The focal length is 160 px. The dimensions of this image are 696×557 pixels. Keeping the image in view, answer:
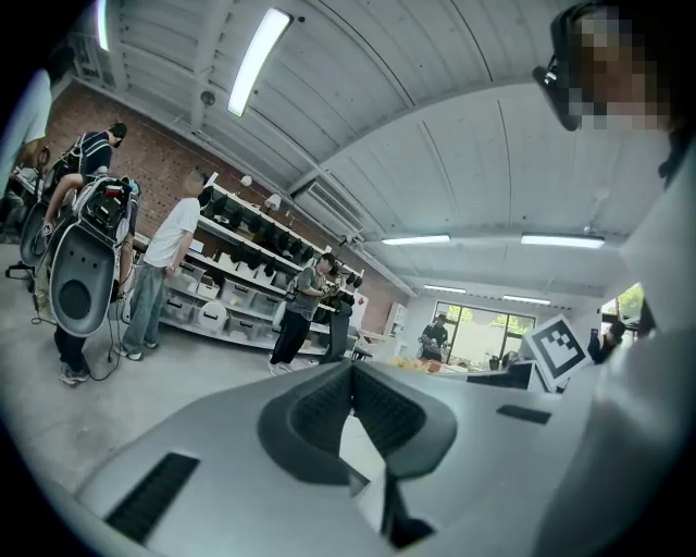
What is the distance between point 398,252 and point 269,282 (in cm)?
300.5

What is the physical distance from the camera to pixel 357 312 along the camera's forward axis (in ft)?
11.104

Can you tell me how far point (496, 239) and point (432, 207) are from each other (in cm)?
109.8

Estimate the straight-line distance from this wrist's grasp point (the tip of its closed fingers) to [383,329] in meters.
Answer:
5.394

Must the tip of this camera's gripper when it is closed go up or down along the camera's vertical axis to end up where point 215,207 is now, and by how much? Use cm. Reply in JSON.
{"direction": "up", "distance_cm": 92.0}

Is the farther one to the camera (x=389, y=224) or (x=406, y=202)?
(x=389, y=224)

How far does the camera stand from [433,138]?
1230mm

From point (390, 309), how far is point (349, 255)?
254.3 cm

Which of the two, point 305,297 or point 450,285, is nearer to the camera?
point 305,297

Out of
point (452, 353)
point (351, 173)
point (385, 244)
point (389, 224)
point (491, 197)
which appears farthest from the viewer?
point (452, 353)

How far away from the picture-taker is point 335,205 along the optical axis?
264.2 cm

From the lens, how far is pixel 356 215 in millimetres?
2907

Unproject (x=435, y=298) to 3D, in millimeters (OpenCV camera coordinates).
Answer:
(2965, 658, 5112)

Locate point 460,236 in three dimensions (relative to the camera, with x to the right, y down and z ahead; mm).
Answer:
(1824, -690, 2295)

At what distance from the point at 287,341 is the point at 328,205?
2.163m

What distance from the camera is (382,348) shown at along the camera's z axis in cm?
412.1

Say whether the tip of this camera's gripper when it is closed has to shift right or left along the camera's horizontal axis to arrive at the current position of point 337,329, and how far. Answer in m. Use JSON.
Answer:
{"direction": "left", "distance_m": 0.121}

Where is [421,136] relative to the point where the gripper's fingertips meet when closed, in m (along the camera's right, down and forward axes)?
(0.739, -1.502, 1.149)

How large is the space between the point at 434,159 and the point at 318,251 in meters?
2.048

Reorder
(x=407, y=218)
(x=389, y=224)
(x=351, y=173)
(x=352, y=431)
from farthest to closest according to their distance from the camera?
(x=389, y=224) → (x=407, y=218) → (x=351, y=173) → (x=352, y=431)

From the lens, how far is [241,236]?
1834 mm

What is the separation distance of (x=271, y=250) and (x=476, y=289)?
197.40 inches

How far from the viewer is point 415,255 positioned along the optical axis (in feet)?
12.131

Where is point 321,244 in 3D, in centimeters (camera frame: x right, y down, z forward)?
(-54.3, -72.4, 330.7)

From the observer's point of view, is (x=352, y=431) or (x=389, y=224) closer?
(x=352, y=431)

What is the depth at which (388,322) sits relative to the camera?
5128 mm

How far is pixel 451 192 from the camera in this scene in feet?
5.763
